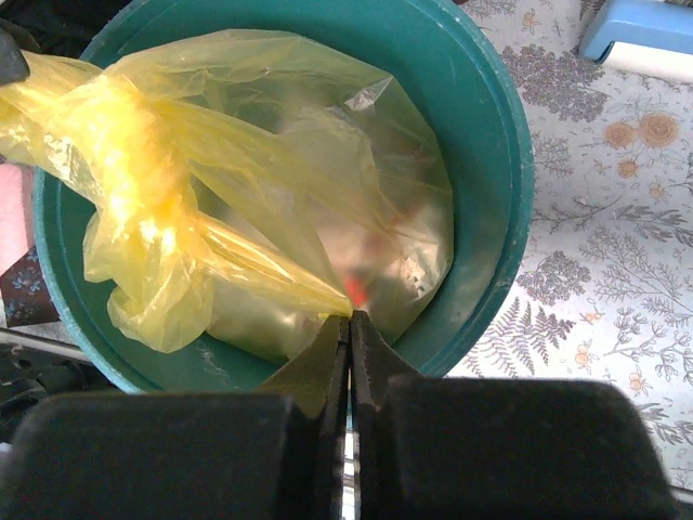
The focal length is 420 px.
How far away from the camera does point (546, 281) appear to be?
1.453ft

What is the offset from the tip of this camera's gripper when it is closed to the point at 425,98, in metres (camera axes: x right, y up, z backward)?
(0.044, 0.114, -0.089)

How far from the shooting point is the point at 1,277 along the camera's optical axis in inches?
20.08

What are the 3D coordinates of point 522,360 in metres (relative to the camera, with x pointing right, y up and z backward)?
(0.183, -0.099, -0.441)

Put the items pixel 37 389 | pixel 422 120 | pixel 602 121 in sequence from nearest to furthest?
pixel 422 120 < pixel 37 389 < pixel 602 121

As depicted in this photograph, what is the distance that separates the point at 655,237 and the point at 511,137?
1.134 feet

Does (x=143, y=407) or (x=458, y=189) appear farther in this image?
(x=458, y=189)

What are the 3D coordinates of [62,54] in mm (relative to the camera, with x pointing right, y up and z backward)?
(-317, 234, -461)

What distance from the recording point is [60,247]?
7.91 inches

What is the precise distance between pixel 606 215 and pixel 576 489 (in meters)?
0.494

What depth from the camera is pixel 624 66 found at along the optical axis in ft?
1.466

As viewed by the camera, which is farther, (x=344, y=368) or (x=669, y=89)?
(x=669, y=89)

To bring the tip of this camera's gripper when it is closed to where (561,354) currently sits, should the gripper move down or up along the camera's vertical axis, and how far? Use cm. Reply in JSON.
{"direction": "down", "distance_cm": 7.4}

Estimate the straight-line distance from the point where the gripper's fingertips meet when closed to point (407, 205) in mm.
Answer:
103

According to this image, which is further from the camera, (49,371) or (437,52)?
(49,371)

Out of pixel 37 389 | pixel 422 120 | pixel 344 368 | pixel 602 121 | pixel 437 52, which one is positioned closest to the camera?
pixel 344 368

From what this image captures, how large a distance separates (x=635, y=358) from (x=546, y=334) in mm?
90

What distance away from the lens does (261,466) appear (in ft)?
0.098

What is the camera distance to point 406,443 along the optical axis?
33mm

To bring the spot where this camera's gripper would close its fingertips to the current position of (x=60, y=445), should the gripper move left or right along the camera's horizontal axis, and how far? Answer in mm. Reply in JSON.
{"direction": "left", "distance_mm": 21}

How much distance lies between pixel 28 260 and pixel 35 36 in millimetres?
255

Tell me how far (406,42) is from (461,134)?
0.058 m

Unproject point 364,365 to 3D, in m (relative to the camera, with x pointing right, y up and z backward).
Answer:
(0.004, -0.022, -0.092)

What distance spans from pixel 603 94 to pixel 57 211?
51.8cm

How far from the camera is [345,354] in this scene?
0.106 meters

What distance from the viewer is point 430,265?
0.231 meters

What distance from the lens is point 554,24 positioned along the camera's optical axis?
18.52 inches
